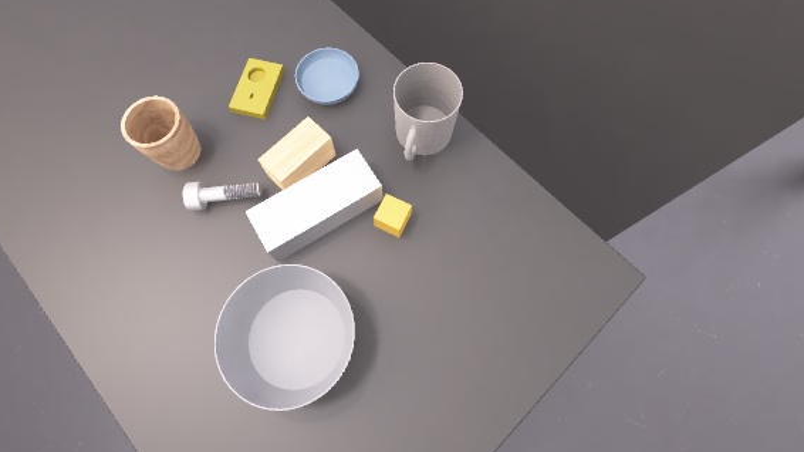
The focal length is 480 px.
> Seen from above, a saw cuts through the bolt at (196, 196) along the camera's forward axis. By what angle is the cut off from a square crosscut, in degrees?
7
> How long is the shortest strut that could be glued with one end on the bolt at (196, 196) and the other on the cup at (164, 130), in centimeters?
3.2
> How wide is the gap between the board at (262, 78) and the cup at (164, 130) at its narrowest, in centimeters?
6.0
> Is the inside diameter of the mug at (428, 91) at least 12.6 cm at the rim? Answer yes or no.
no
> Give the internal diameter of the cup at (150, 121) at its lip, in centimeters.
6.3
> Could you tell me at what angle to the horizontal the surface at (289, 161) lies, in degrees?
1
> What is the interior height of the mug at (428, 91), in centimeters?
10.0
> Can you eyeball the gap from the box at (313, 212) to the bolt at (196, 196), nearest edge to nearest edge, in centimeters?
2.6
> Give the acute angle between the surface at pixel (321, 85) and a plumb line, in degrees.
90
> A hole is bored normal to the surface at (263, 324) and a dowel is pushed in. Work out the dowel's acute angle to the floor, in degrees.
90
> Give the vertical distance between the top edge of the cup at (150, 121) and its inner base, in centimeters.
8.2
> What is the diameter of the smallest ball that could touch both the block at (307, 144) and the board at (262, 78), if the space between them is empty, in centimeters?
7.2
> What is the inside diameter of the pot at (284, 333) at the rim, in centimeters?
14.9
